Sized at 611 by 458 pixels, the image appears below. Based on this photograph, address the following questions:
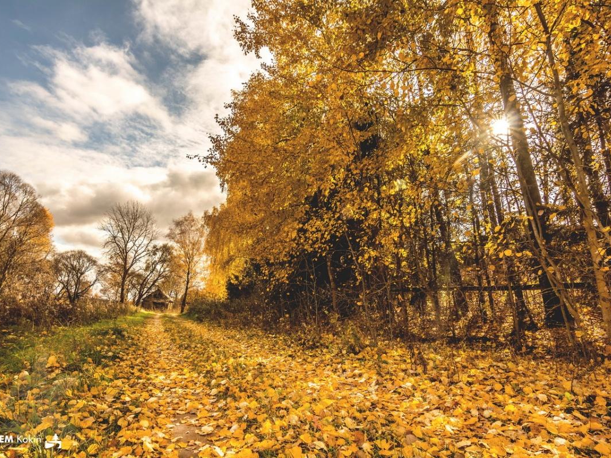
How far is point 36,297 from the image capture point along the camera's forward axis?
9665 mm

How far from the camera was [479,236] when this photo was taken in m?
7.65

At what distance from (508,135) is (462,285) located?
3.51 meters

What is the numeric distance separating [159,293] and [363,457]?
5460 cm

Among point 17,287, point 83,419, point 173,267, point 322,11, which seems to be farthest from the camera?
point 173,267

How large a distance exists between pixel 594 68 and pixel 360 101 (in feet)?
15.8

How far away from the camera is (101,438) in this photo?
2.94m

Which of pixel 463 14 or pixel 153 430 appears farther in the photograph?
pixel 463 14

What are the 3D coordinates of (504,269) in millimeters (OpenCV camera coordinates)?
(3700, 759, 5407)

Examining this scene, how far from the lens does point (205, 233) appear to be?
24.9m

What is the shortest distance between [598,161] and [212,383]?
26.2 feet

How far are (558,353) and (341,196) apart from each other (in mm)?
5743

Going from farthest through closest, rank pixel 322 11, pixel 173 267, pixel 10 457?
pixel 173 267 → pixel 322 11 → pixel 10 457

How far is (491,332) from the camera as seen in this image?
22.6ft

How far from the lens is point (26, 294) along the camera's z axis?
949cm

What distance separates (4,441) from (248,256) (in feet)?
28.4

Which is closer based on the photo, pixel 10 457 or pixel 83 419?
pixel 10 457

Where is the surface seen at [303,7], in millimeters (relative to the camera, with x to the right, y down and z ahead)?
(-41, -5543, 7312)

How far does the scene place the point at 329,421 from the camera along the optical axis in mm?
3286

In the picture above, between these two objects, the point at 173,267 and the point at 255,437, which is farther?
the point at 173,267

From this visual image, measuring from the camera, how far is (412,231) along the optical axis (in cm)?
699

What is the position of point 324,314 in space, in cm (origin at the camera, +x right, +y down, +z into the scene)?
(70, 305, 1051)

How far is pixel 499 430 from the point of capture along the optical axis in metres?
3.07
